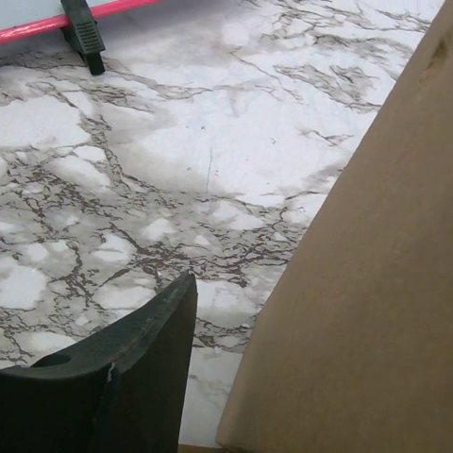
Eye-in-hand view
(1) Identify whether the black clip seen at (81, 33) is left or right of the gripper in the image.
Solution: left
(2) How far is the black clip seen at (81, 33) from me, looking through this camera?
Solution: approximately 0.231 m
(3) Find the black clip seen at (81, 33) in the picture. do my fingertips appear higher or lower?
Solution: lower
